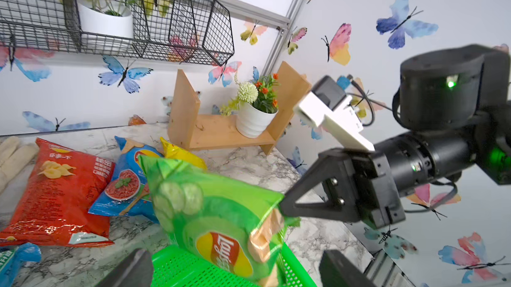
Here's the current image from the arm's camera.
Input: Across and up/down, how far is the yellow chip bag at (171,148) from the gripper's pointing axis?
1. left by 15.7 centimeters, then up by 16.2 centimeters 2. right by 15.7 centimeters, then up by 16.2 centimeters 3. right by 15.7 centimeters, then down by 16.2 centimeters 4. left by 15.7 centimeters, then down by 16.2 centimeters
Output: 4
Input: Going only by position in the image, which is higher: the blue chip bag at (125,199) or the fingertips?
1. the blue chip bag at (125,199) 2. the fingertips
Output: 1
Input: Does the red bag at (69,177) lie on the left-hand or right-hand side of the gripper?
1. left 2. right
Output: 1
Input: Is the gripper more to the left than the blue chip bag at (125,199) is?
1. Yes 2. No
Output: 2
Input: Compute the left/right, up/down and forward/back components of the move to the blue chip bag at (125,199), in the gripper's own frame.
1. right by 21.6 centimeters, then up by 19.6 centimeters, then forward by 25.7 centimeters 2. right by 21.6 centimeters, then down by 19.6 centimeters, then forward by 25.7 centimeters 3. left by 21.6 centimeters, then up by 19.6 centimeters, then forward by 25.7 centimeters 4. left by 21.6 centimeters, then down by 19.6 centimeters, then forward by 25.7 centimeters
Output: 4
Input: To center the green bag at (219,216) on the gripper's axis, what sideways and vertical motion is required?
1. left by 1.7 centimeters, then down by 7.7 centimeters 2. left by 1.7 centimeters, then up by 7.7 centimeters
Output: 1
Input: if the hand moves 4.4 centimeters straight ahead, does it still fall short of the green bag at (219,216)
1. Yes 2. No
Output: 1
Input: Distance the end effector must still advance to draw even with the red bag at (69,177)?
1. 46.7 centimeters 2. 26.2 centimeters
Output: 2
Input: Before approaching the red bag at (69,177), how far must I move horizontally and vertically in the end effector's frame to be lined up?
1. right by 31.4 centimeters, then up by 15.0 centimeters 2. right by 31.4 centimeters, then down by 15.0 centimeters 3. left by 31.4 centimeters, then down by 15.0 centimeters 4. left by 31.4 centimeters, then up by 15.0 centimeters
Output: 3
